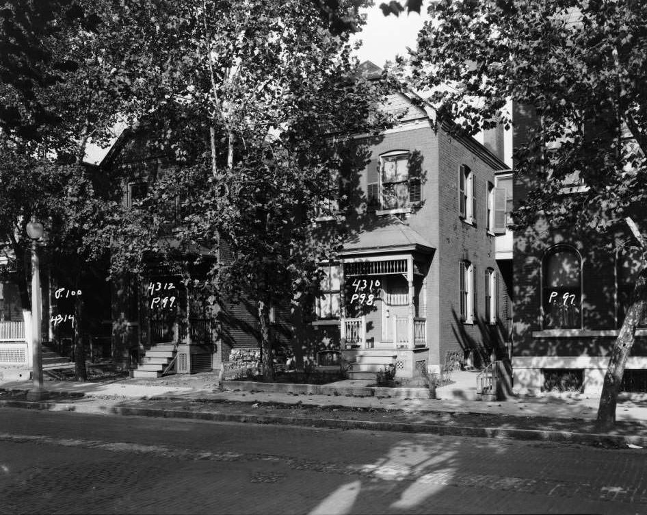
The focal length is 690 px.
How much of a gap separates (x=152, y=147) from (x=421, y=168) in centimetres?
849

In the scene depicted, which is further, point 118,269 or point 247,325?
point 247,325

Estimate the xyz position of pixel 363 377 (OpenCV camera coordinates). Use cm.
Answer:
(121, 363, 2077)

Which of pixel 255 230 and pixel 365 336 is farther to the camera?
pixel 365 336

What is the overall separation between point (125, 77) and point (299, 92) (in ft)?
15.5

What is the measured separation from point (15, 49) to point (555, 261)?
16996mm

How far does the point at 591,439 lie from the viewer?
11.5 metres

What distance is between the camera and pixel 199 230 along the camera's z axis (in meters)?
17.3

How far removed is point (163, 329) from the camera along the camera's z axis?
84.6ft

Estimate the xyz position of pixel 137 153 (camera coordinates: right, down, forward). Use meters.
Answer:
(-6.95, -3.90, 25.67)

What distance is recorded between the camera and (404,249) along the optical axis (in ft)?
67.7

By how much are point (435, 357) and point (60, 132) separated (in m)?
13.7

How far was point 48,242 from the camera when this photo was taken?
22.8m

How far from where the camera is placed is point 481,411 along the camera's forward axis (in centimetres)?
1456

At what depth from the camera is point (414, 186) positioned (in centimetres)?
2203

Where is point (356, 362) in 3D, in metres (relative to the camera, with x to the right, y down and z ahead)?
(1.03, 3.26, 21.27)

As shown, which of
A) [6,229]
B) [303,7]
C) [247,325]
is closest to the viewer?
[303,7]

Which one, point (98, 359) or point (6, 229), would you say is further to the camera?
point (98, 359)

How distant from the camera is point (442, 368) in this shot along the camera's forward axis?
71.1 feet

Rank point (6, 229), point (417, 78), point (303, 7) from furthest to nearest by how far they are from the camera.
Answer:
point (6, 229)
point (303, 7)
point (417, 78)

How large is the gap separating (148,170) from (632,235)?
1727cm

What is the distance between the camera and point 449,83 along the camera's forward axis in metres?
13.5

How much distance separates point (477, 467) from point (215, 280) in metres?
9.89
